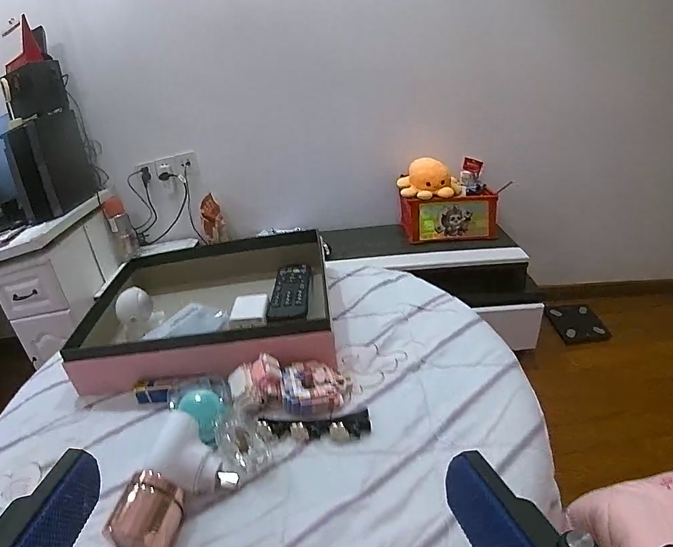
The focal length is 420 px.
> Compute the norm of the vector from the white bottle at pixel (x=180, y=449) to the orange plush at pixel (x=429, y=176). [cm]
Around 124.2 centimetres.
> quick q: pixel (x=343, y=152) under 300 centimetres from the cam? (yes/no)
Yes.
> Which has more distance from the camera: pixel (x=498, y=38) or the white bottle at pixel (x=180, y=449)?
Looks like pixel (x=498, y=38).
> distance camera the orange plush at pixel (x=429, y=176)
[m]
I'd say 1.337 metres.
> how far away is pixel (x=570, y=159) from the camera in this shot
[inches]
The camera is 59.5 inches from pixel (x=570, y=159).
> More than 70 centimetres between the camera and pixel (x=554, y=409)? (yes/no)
Yes.
